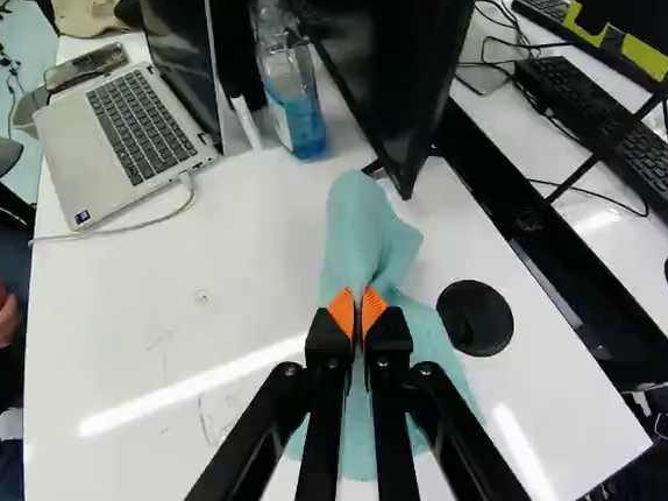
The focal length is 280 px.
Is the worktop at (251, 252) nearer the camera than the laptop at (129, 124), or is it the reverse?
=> The worktop
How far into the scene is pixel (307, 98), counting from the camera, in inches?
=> 14.1in
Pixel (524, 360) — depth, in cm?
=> 29.1cm
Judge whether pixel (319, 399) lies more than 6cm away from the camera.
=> Yes
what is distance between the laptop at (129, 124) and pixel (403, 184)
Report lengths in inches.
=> 18.2in
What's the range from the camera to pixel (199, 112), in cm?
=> 45.5cm
